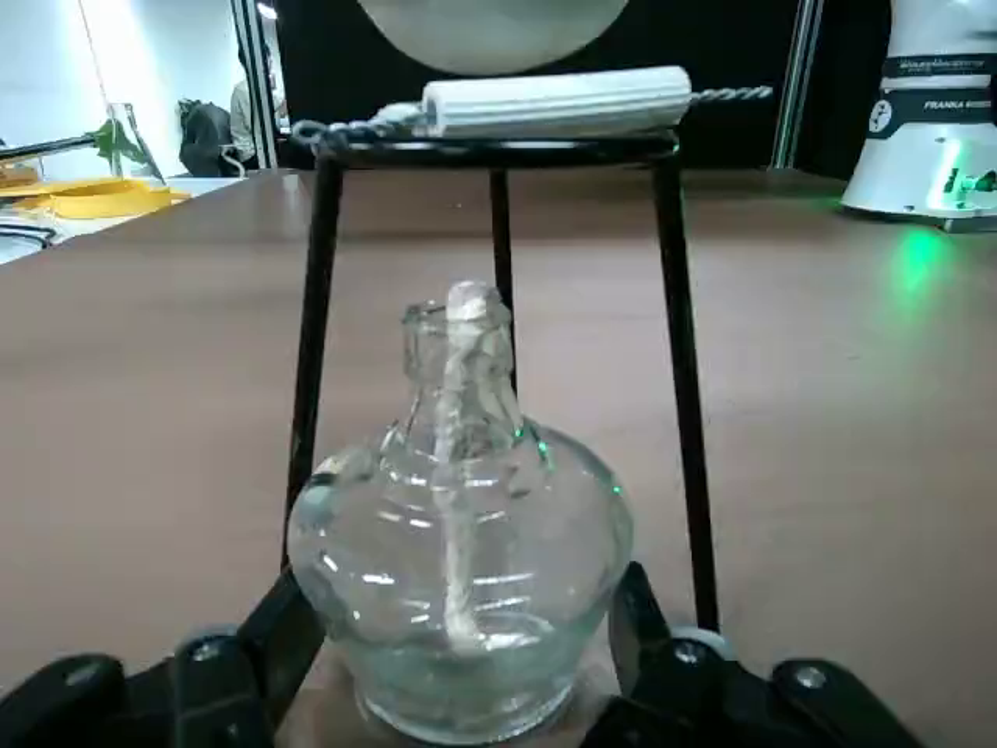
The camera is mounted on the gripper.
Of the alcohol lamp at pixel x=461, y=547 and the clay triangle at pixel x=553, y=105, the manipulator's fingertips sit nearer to the alcohol lamp.
